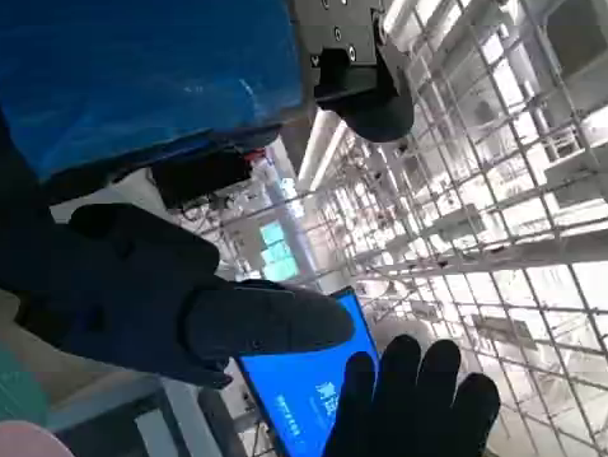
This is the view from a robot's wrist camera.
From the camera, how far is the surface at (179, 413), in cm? ~103.1 cm
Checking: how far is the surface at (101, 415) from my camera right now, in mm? ~1128 mm
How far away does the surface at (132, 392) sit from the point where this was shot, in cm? ~112.9 cm
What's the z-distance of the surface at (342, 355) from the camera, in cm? ~124.5 cm
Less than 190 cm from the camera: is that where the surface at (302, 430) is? yes
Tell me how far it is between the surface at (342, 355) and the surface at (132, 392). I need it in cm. ~50.6 cm
